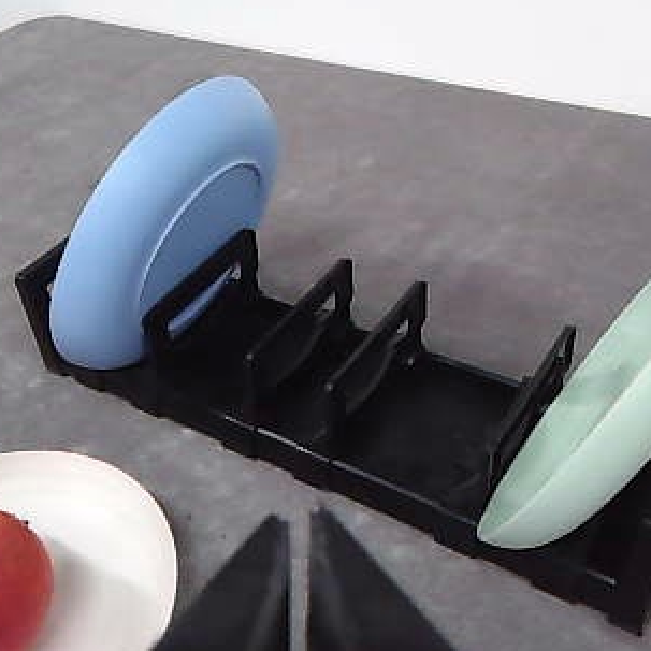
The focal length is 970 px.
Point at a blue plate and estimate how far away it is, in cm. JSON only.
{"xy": [187, 183], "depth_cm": 52.6}
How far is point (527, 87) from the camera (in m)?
0.88
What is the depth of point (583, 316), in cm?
64.4
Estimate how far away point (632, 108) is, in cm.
84.0
